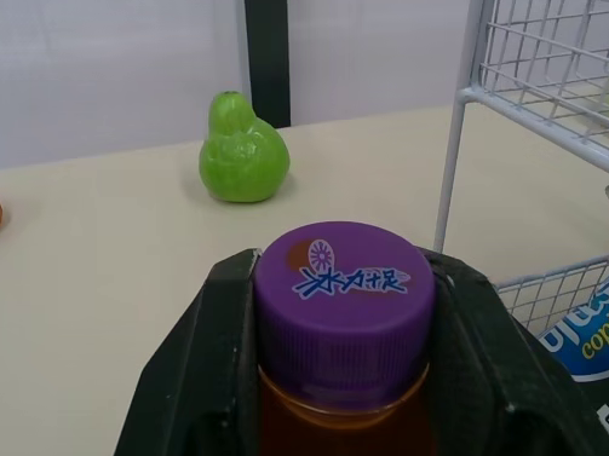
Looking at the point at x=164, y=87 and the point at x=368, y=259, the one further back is the point at x=164, y=87.
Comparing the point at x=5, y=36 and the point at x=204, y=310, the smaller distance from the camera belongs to the point at x=204, y=310.
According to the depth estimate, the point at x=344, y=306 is 72 mm from the camera.
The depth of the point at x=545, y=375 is 61 mm.
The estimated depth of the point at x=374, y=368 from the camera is 71 mm.
